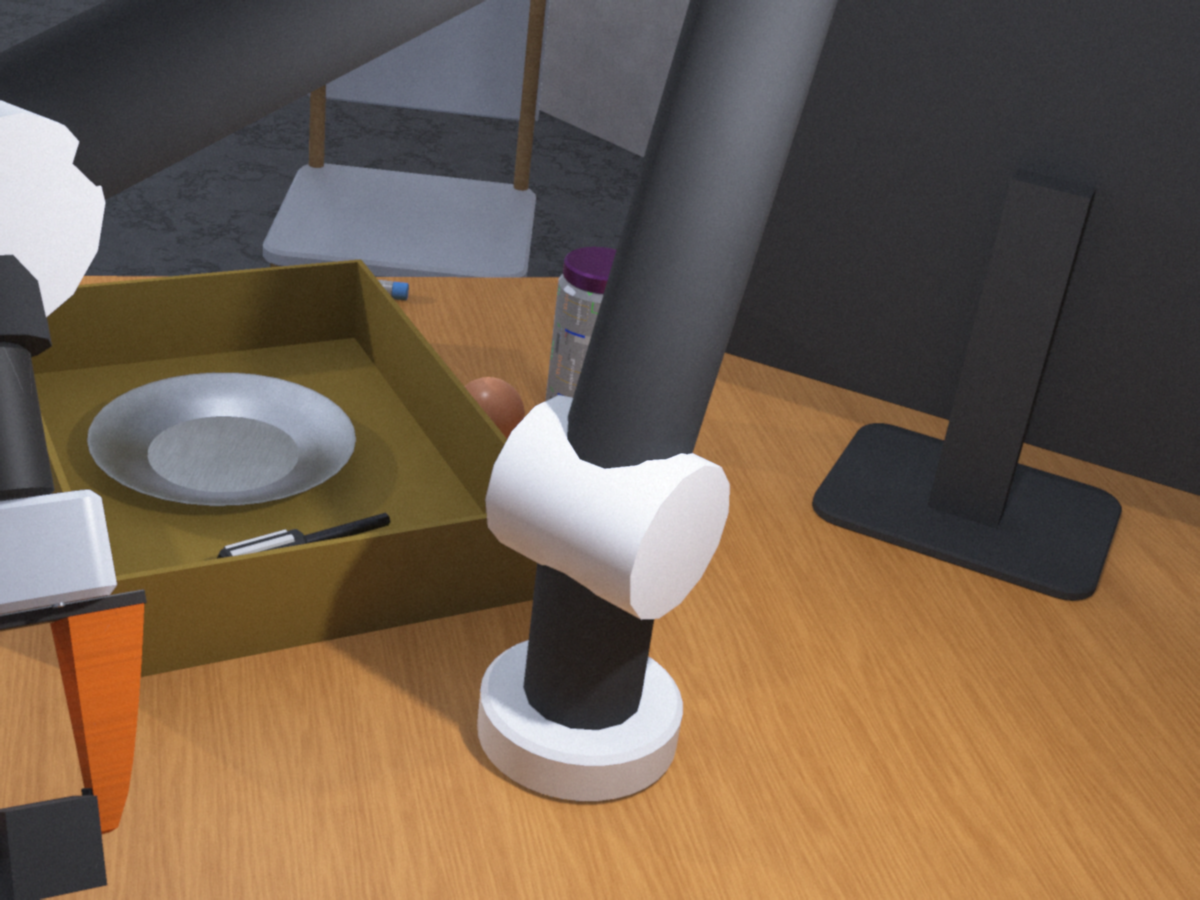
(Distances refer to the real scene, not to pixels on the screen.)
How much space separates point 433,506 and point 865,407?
0.423m

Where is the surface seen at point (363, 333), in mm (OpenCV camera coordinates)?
(-202, -99, 1375)

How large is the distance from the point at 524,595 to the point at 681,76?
0.413 m

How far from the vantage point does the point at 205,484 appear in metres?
1.166

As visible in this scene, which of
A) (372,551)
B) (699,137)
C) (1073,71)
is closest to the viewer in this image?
(699,137)

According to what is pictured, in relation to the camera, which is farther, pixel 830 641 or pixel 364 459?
pixel 364 459

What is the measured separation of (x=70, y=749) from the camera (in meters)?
0.926

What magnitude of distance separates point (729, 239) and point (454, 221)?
205.1cm

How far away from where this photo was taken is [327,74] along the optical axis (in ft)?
2.286

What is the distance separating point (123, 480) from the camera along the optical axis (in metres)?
1.131

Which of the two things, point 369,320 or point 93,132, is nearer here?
point 93,132

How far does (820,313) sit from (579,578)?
1.465 feet

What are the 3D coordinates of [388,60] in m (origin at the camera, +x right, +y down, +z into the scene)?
(-0.378, -0.696, 2.881)

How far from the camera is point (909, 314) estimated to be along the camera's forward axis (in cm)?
121.6

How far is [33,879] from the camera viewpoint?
61.6 cm

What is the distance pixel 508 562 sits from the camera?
1074mm

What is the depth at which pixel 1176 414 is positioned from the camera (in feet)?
3.814

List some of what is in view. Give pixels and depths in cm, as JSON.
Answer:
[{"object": "plate", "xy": [221, 439], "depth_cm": 122.2}]
